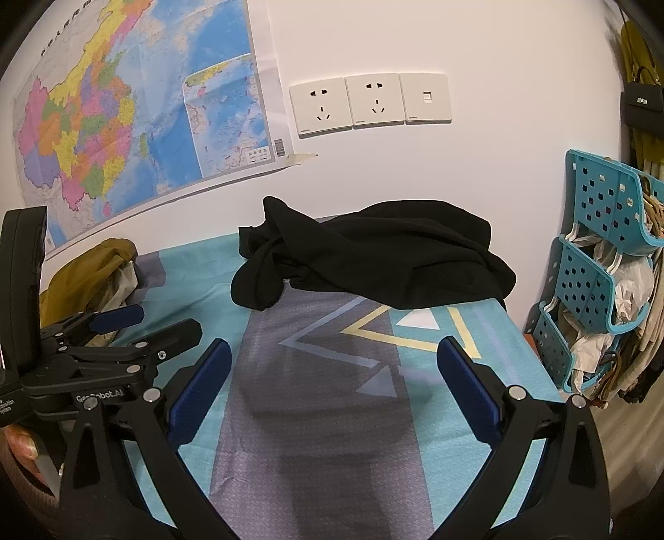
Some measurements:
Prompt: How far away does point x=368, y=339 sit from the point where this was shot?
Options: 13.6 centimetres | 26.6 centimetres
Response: 26.6 centimetres

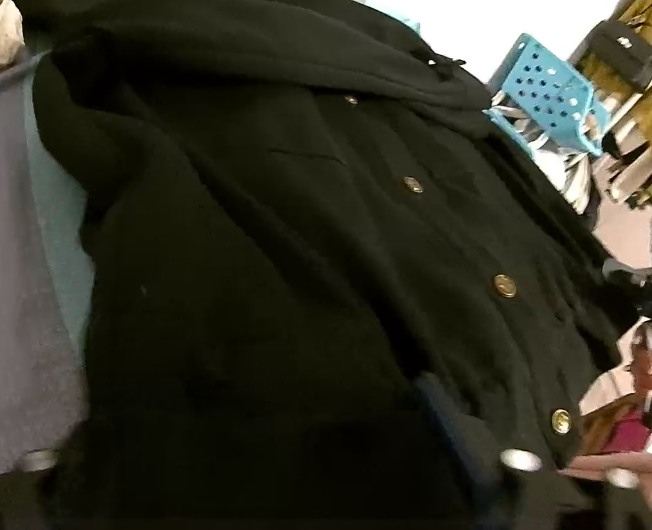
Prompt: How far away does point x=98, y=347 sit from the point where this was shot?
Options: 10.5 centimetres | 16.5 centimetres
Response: 10.5 centimetres

